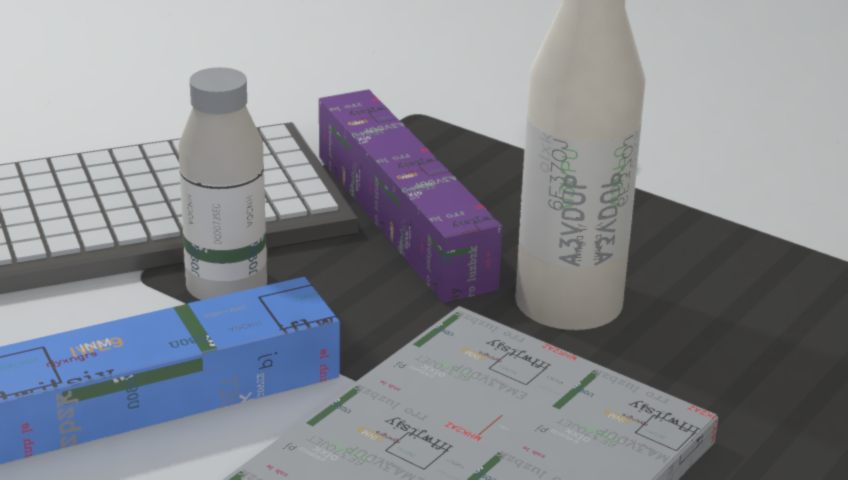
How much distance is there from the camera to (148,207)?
3.215 ft

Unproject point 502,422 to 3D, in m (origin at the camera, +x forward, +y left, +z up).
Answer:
(0.811, -0.038, -0.088)

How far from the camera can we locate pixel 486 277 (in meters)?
0.93

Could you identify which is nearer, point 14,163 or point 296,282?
point 296,282

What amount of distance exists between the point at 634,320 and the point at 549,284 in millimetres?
56

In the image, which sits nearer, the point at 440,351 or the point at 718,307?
the point at 440,351

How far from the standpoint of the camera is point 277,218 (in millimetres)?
979

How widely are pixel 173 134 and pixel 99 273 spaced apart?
7.19 inches

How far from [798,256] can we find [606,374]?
0.642 ft

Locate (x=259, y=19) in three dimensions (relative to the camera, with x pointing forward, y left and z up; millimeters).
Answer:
(1265, 124, 167)

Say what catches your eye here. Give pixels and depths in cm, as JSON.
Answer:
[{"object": "bottle", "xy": [222, 188], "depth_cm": 88.7}]

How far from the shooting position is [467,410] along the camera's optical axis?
2.684ft

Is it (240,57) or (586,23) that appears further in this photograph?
(240,57)

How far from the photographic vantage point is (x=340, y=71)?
46.84 inches

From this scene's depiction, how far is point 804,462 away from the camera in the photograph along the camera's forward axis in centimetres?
81.6

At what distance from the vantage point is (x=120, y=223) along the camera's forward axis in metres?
0.96

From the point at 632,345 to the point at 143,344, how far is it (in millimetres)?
261

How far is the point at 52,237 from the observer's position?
0.95m
